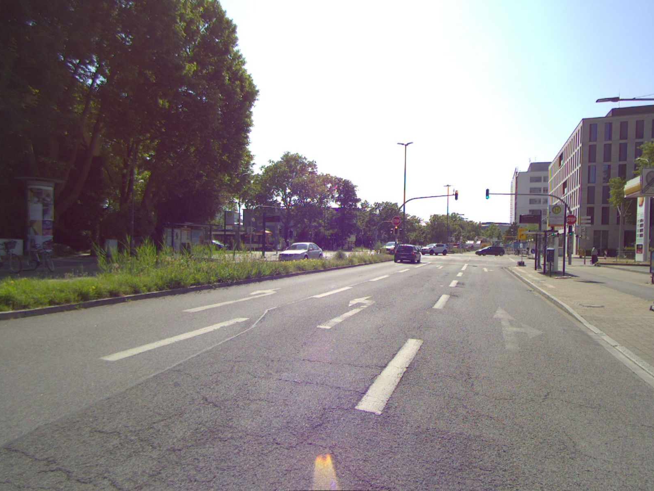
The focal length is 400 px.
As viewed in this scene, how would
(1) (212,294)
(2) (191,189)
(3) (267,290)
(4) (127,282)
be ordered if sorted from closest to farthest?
1. (4) (127,282)
2. (1) (212,294)
3. (3) (267,290)
4. (2) (191,189)

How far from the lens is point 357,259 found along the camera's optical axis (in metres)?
26.0

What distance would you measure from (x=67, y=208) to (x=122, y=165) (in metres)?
8.57

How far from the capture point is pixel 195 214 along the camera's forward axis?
127 feet

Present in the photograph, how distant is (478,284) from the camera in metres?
15.0

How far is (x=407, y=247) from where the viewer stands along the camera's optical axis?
32051mm

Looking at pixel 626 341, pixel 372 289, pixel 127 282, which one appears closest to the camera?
pixel 626 341

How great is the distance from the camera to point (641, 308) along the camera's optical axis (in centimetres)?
905

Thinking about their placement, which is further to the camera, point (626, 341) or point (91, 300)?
point (91, 300)

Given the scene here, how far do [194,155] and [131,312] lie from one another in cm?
2955

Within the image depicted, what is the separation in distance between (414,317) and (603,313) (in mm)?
4484

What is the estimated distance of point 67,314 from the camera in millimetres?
6798

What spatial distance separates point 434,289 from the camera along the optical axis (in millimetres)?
12781

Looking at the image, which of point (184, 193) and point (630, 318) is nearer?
point (630, 318)

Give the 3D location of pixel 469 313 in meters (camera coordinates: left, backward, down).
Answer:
(-3.03, -8.49, 1.39)

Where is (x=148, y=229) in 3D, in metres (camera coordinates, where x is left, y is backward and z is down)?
(14.79, -33.75, -1.24)

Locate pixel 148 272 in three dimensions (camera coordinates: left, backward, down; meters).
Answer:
(4.44, -10.12, 0.64)

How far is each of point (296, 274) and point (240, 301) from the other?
664 centimetres

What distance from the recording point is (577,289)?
13046 mm

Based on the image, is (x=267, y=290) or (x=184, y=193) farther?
(x=184, y=193)

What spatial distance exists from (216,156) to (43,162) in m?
12.4

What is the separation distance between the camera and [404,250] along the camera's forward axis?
3188cm

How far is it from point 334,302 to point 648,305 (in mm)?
7277
